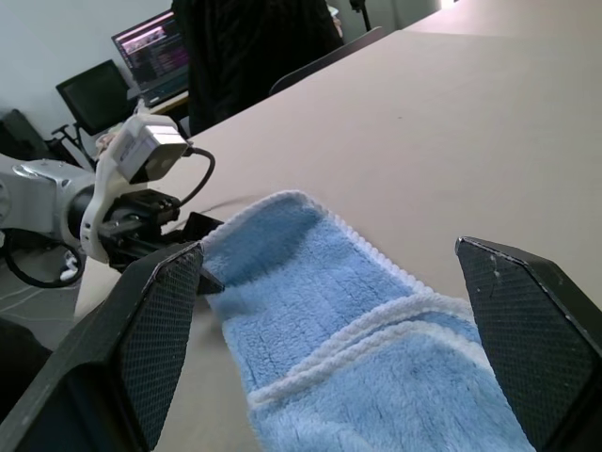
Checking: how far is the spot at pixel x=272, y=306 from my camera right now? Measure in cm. I'd estimate 23.4 centimetres.
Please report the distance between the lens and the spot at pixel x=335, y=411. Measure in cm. Its depth is about 16.2 centimetres.
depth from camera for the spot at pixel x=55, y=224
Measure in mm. 284 millimetres, roughly.
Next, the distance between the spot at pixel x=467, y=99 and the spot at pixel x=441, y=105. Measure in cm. Around 2.3 centimetres.
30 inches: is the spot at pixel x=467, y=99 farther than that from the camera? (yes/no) no
